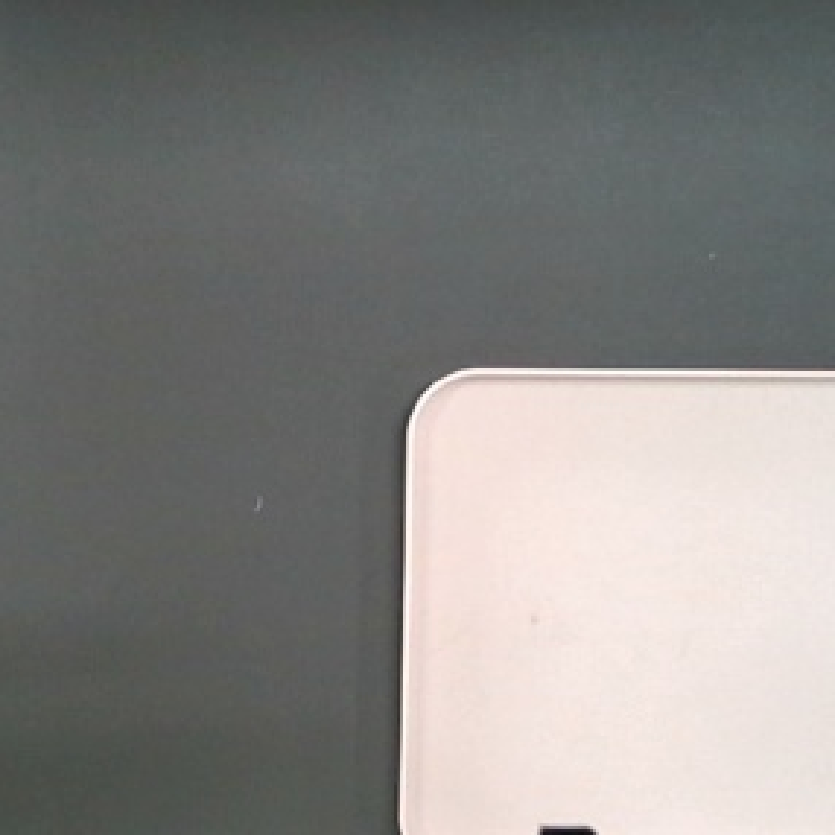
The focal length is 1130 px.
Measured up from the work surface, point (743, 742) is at 0 cm.
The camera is 55 cm above the work surface.
